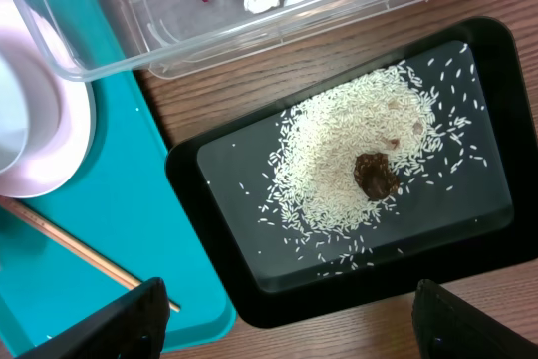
At full length, the brown food scrap at (375, 178) measures close to 4.3 cm.
To grasp the brown food scrap at (375, 178), the gripper must open about 3.1 cm.
The white cup at (14, 124) and the brown food scrap at (375, 178) sit about 34.8 cm from each other.
